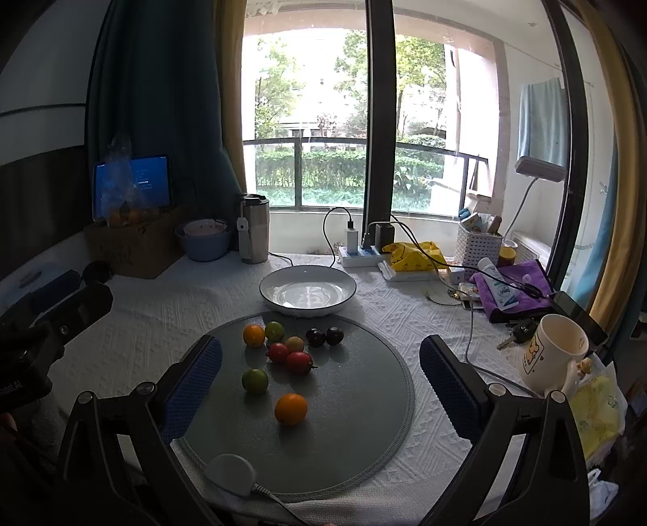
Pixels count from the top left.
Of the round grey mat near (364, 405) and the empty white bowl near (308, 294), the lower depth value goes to the round grey mat.
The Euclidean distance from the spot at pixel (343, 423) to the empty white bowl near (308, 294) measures eleven inches.
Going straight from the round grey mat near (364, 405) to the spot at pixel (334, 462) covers three inches.
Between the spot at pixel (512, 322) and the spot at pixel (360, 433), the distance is fourteen inches.
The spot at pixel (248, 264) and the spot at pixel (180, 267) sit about seven inches from each other.
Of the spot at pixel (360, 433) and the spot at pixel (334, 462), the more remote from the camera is the spot at pixel (360, 433).
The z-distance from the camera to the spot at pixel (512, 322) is fourteen inches.
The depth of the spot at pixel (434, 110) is sixty-seven inches.
